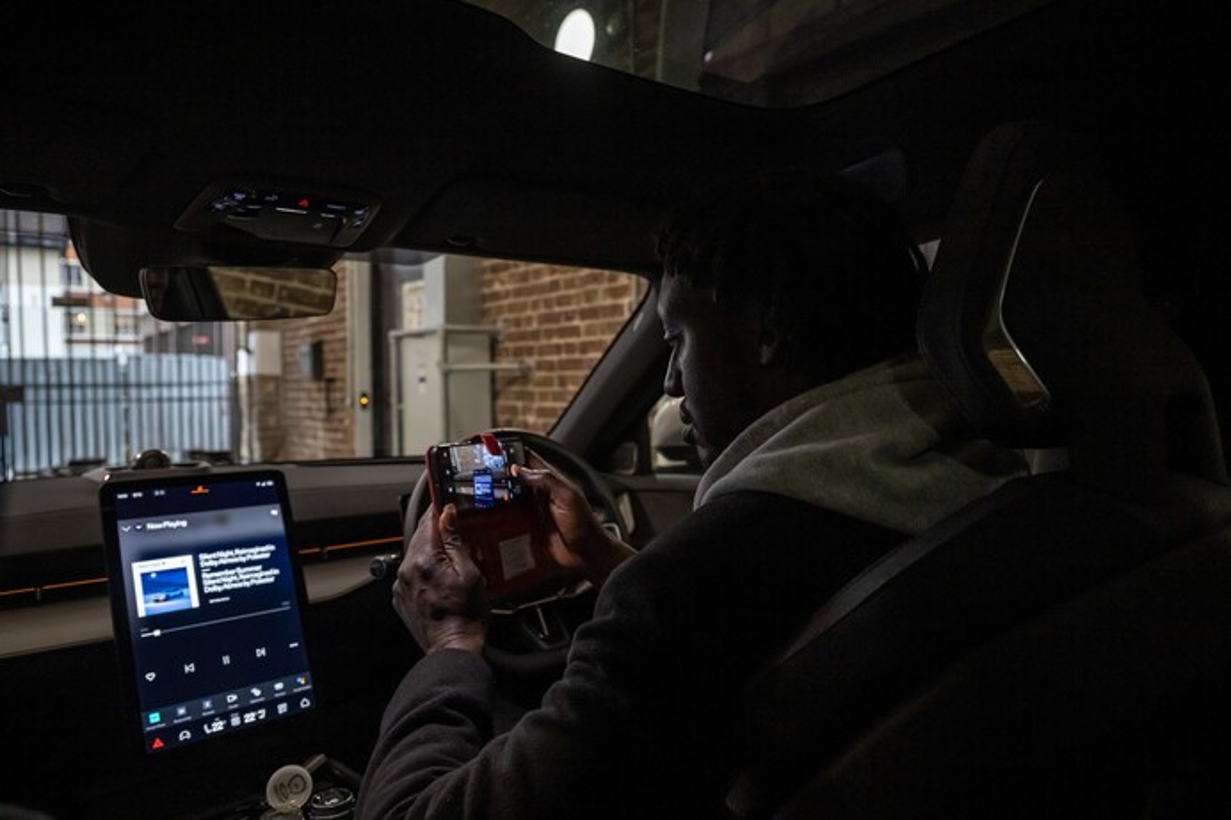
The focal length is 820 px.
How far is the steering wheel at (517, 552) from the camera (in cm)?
120.9
